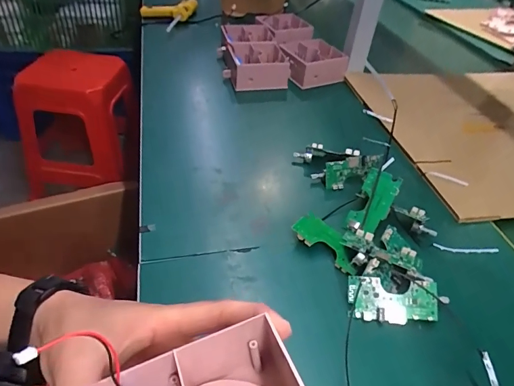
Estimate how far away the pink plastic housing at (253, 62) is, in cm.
76.9
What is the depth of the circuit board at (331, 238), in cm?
43.0
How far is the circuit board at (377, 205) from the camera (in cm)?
45.7
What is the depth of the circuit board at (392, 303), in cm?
37.6
